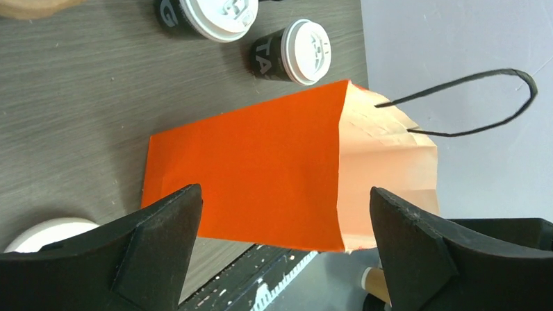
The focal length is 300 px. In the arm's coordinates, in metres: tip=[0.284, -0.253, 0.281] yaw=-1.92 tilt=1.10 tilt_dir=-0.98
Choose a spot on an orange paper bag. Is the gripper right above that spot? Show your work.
Orange paper bag: at (288, 157)
Spot straight below the gripper: (100, 157)
Gap right in the picture ≈ 0.045 m
Gap up in the picture ≈ 0.010 m
Picture right, in the arm's axes = (cos(yaw), sin(yaw)) = (cos(-1.92), sin(-1.92)) = (-0.342, -0.940)
Picture up, in the arm's axes = (-sin(yaw), cos(yaw)) = (0.940, -0.342)
Move = gap right × picture right + gap up × picture up = 0.045 × (-0.342, -0.940) + 0.010 × (0.940, -0.342) = (-0.006, -0.046) m
Target = tip + move = (0.284, -0.253) + (-0.006, -0.046) = (0.278, -0.299) m
Length of the move = √((-0.006)² + (-0.046)²) = 0.046 m
Lined up (within 0.02 m)? 0.046 ≥ 0.02, so no
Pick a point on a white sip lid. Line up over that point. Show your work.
White sip lid: at (221, 5)
Spot straight below the gripper: (100, 157)
Gap right in the picture ≈ 0.079 m
Gap up in the picture ≈ 0.153 m
Picture right, in the arm's axes = (cos(yaw), sin(yaw)) = (cos(-1.92), sin(-1.92)) = (-0.342, -0.940)
Picture up, in the arm's axes = (-sin(yaw), cos(yaw)) = (0.940, -0.342)
Move = gap right × picture right + gap up × picture up = 0.079 × (-0.342, -0.940) + 0.153 × (0.940, -0.342) = (0.117, -0.127) m
Target = tip + move = (0.284, -0.253) + (0.117, -0.127) = (0.401, -0.380) m
Length of the move = √(0.117² + (-0.127)²) = 0.173 m
Lined up already (within 0.02 m)? 0.173 ≥ 0.02, so no
